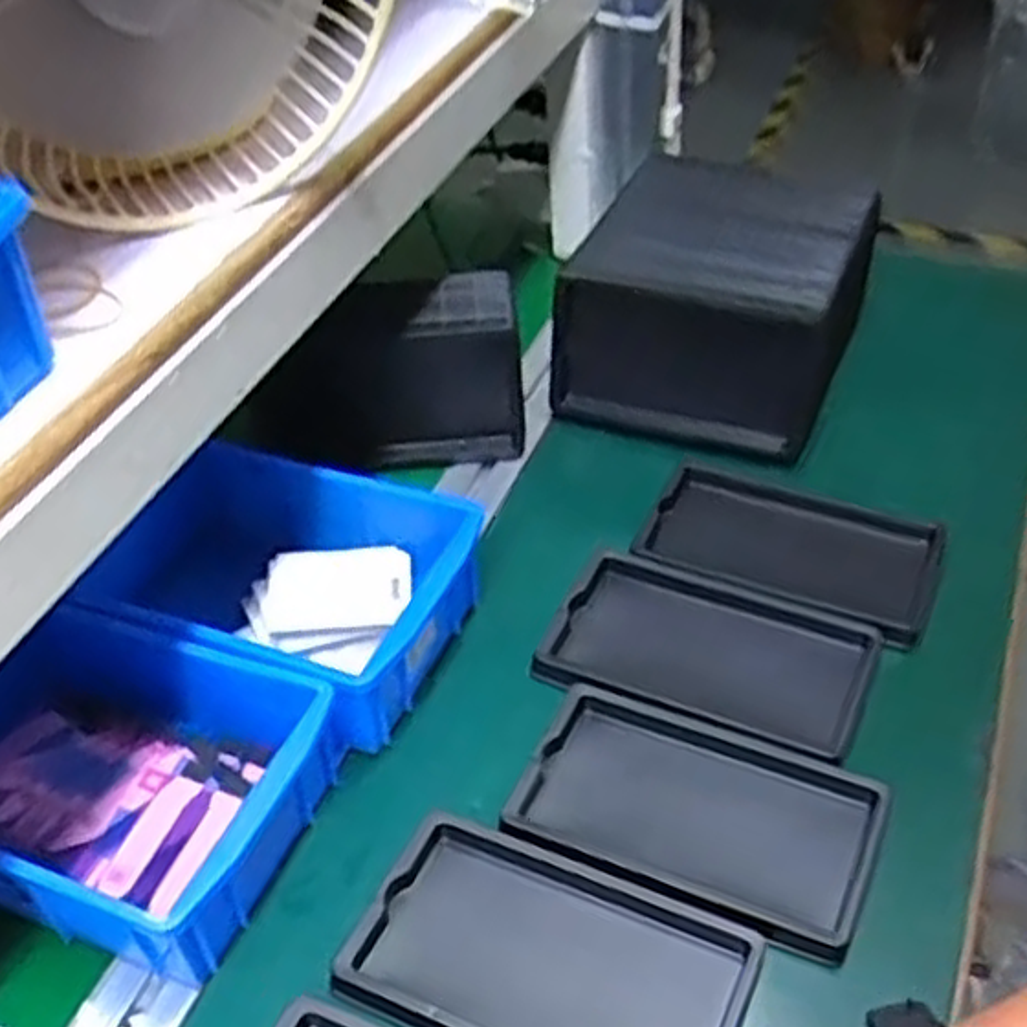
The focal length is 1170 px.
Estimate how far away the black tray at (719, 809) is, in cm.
54.6
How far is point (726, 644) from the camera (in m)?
0.611
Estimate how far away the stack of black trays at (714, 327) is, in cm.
77.9
